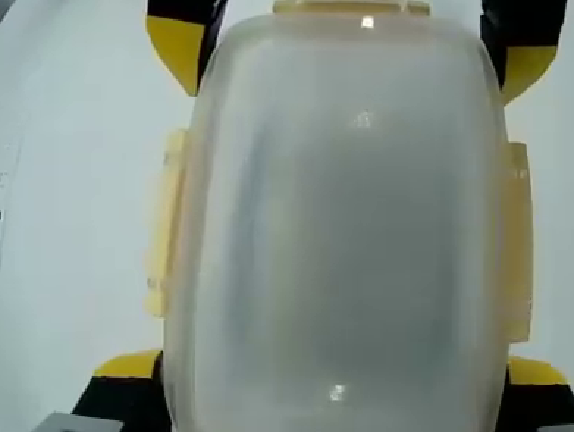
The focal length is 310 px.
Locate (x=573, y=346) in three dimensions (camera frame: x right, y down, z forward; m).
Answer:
(0.164, 0.079, 0.112)

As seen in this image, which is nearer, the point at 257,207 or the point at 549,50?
the point at 549,50

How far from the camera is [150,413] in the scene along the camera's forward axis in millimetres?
68

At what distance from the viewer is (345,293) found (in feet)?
0.376

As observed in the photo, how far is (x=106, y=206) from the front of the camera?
0.190 m

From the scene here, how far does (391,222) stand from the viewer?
0.116 metres

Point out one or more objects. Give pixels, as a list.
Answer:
- white table (46, 203)

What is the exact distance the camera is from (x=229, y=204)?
0.132 m

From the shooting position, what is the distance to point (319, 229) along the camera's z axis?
0.122 meters

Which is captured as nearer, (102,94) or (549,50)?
(549,50)

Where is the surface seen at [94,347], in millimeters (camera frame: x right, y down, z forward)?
(-139, 90, 175)

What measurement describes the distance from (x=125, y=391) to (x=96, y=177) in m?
0.175

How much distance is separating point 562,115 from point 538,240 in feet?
0.304

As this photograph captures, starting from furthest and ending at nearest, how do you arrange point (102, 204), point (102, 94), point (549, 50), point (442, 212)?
point (102, 94) → point (102, 204) → point (442, 212) → point (549, 50)

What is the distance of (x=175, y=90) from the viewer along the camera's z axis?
19.5 centimetres

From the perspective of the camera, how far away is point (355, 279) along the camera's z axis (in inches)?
4.52

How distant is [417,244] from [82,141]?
0.818 feet

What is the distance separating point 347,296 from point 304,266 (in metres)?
0.020
